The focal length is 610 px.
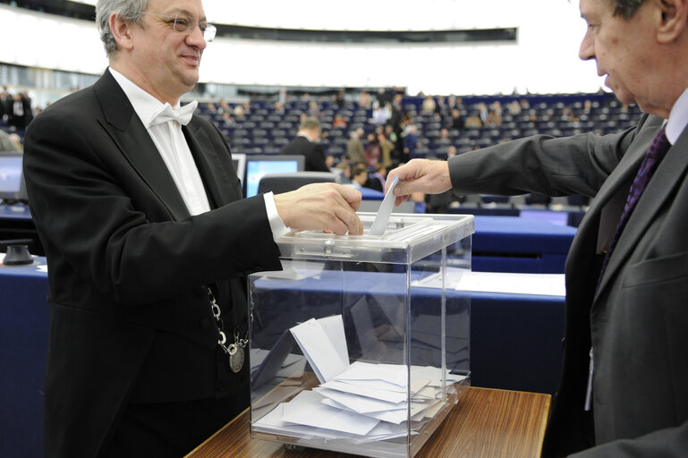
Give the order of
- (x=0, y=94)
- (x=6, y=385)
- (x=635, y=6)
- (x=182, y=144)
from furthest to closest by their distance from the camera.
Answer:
(x=0, y=94), (x=6, y=385), (x=182, y=144), (x=635, y=6)

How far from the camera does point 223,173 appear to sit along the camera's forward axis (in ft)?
4.88

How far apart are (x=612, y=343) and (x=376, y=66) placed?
23827 mm

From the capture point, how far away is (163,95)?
142 cm

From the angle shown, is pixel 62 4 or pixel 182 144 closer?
pixel 182 144

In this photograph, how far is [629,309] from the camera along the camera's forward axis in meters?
0.76

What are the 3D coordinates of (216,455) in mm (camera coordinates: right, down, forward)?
(-211, 377, 1010)

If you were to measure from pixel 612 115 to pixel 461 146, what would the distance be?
161 inches

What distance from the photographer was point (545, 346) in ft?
4.93

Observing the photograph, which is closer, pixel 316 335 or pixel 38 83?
pixel 316 335

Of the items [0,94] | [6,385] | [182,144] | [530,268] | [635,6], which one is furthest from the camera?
[0,94]

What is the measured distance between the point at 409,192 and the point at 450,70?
22703mm

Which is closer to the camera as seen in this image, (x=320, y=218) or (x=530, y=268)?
(x=320, y=218)

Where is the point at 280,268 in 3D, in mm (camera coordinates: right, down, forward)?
(-107, 67, 1023)

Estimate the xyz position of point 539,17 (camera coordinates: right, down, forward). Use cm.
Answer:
(668, -721, 2069)

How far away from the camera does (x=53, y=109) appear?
1171mm

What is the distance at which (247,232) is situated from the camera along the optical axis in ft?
3.35

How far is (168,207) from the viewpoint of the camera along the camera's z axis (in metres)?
1.21

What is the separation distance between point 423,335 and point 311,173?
201 cm

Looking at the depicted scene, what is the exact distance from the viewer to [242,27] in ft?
76.6

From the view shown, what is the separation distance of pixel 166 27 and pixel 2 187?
13.1ft

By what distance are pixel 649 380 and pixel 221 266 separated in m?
0.67

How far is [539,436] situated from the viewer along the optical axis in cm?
106
